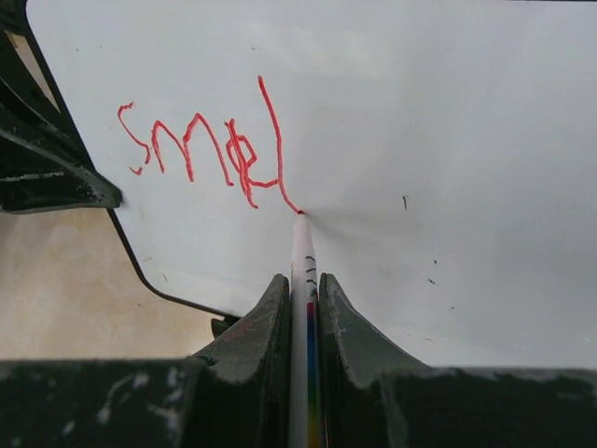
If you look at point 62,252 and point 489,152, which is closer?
point 489,152

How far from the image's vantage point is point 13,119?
0.784 ft

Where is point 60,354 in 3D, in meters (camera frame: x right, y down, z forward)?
(-0.207, 0.113, 0.358)

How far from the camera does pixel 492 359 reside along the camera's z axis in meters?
0.213

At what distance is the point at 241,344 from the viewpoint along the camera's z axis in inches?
3.18

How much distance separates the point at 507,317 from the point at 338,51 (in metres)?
0.147

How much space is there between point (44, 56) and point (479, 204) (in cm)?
22.0

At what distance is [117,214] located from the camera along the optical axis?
0.888 feet

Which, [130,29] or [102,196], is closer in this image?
[130,29]

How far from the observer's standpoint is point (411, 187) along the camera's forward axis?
0.168 m

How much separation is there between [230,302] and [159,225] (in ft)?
0.233

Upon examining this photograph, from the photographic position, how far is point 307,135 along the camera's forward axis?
17.4cm

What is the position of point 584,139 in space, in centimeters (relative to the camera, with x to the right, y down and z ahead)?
(9.6, -2.8, 13.0)

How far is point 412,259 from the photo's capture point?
192 millimetres

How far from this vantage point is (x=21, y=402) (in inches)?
1.29

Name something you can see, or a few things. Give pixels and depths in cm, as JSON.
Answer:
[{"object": "white marker", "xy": [301, 247], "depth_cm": 16.6}]

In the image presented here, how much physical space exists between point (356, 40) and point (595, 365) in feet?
0.620

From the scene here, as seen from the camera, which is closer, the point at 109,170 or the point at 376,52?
the point at 376,52
